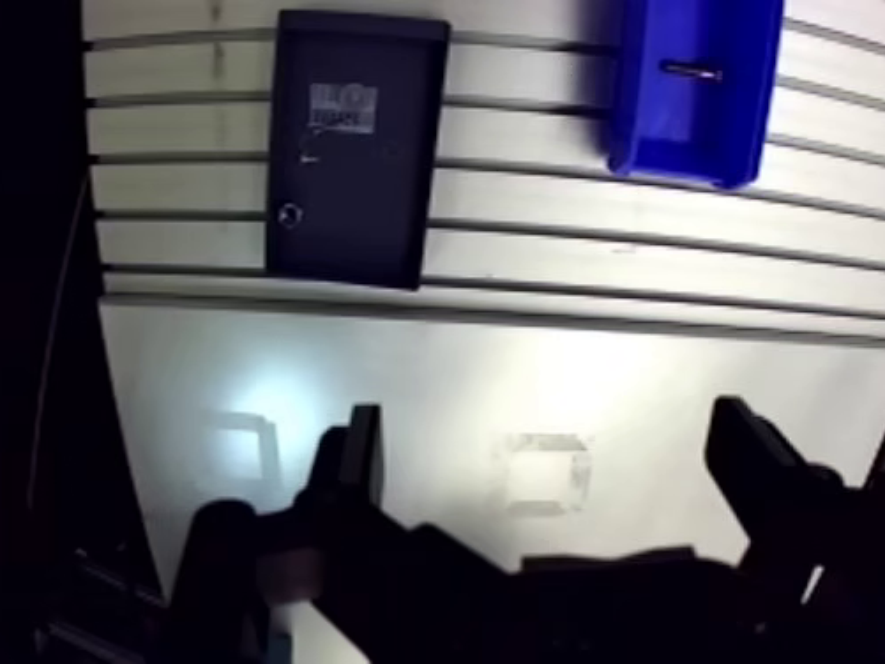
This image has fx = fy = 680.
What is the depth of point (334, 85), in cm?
48.8
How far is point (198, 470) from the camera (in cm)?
63.8
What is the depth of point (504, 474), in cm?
62.7
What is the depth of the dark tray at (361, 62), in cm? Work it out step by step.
Actual span ≈ 12.7 cm
Edges: (270, 142), (434, 155)
Apparent span = sqrt((434 - 270)^2 + (155 - 142)^2) = 165 px
Depth = focal length * actual span / apparent span = 680 * 12.7 / 165 = 52.3 cm
